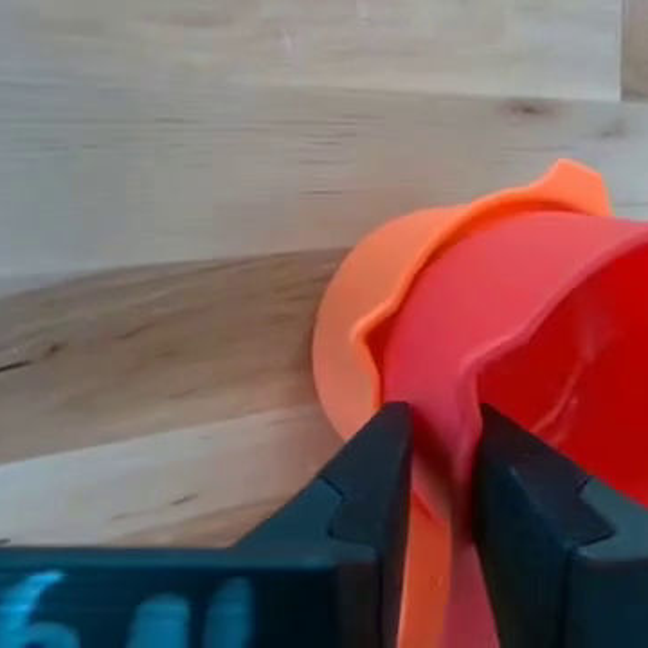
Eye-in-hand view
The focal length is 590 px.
Prompt: My fingers vs the red measuring cup at [591, 323]: how far apart, left to right?
A) left: 4 cm
B) right: 4 cm
Response: B)

Prompt: How far back from the lens is the red measuring cup at [591, 323]?
A) 21 cm
B) 15 cm
Response: B)

